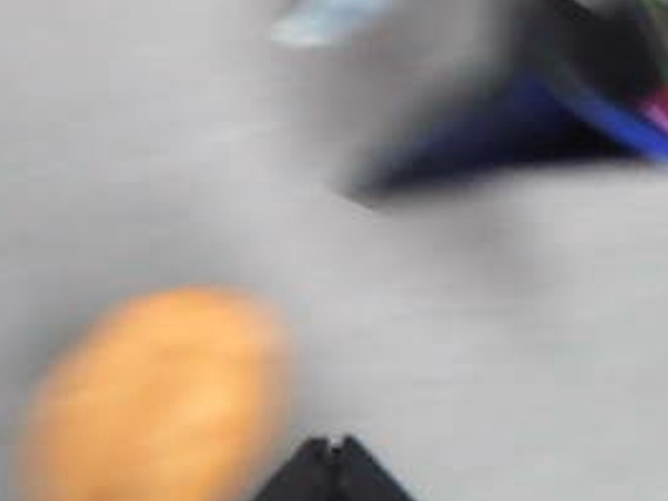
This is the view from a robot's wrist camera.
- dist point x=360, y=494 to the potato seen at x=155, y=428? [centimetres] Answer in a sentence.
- In the real scene, point x=360, y=494 and the potato seen at x=155, y=428 are separated by 22.1 centimeters, point to point.
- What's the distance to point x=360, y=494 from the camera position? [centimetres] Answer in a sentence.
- In this image, the depth of point x=360, y=494 is roughly 11.4 centimeters.
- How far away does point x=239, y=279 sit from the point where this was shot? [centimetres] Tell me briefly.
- Point x=239, y=279 is at a depth of 42.3 centimeters.
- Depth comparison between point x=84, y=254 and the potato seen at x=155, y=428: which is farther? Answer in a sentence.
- Of point x=84, y=254 and the potato seen at x=155, y=428, the one with the larger depth is point x=84, y=254.
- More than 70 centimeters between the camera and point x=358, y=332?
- no
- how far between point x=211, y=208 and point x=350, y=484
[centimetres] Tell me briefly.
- As the crow flies, point x=211, y=208 to point x=350, y=484 is 32.7 centimeters.
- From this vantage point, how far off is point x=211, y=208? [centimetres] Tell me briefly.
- Along the camera's viewing axis, point x=211, y=208 is 43.8 centimeters out.
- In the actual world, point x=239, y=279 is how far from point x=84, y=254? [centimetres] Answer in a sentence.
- The actual distance between point x=239, y=279 and point x=84, y=254 is close to 5.9 centimeters.
